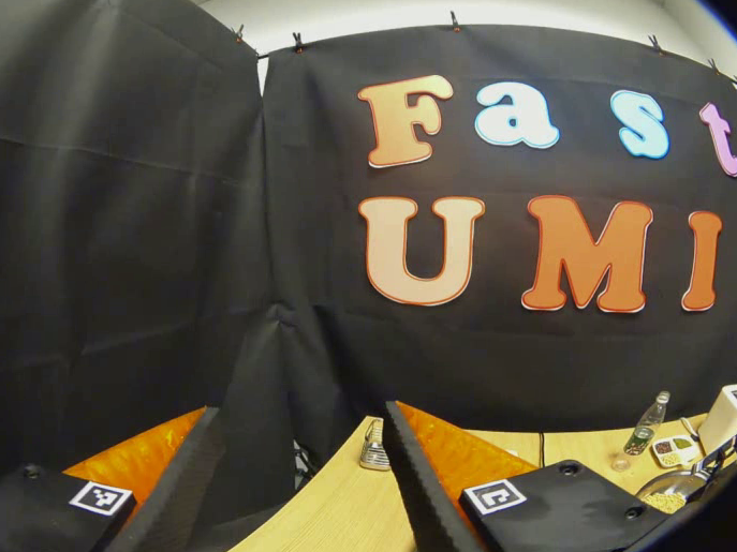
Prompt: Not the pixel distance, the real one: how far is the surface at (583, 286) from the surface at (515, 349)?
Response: 24.5 centimetres

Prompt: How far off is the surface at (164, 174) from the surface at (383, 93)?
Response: 67.4 centimetres

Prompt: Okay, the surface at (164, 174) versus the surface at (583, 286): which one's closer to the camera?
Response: the surface at (164, 174)

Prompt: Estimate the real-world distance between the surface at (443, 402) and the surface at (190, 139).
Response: 98.5 centimetres

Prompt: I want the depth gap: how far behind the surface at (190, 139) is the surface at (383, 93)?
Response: 22.9 centimetres

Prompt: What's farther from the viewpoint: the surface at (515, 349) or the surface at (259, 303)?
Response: the surface at (259, 303)

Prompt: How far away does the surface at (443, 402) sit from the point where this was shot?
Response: 85.7 centimetres

